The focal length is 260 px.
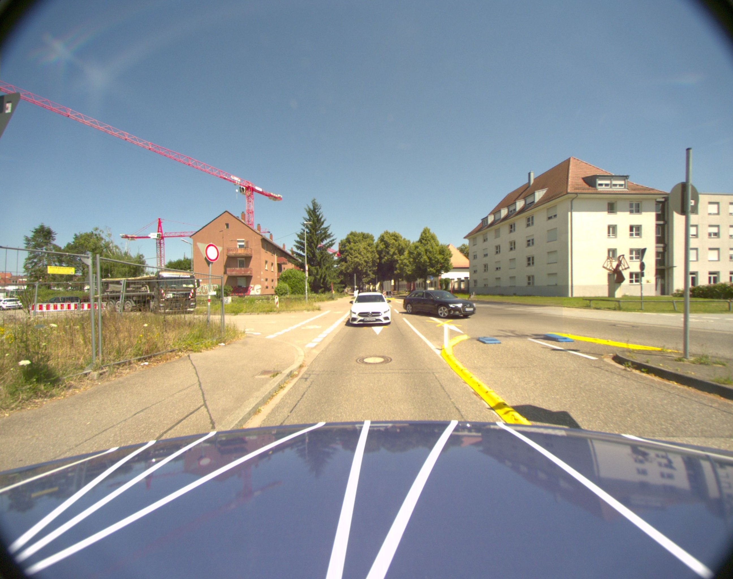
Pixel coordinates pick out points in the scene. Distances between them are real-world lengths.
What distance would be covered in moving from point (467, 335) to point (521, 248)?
113 feet

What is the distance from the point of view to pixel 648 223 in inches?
1158

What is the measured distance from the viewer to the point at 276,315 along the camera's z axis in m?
18.1

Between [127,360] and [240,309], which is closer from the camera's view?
[127,360]

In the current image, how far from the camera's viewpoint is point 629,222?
95.7 feet

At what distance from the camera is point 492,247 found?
4419cm

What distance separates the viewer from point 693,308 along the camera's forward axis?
15.4 metres

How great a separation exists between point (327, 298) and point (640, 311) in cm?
2748

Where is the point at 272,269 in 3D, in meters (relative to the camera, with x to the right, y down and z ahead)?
(-16.14, -3.90, 43.49)

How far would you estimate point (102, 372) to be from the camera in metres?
4.23

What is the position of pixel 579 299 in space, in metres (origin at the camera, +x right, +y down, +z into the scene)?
(19.65, 0.69, 23.92)

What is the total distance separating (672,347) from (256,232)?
1566 inches

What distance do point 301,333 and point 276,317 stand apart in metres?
7.83

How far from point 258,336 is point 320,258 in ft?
126

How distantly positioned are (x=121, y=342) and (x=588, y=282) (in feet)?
125

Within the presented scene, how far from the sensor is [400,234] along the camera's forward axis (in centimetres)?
6975

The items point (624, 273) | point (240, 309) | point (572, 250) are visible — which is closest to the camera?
point (240, 309)

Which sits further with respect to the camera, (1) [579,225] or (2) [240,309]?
(1) [579,225]

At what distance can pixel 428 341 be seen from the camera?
26.1ft

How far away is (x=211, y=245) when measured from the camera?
3624cm

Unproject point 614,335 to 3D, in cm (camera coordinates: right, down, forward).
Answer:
(799, 140, 834)

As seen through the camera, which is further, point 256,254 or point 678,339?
point 256,254

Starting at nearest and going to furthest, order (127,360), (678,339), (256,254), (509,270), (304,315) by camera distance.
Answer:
(127,360) < (678,339) < (304,315) < (256,254) < (509,270)
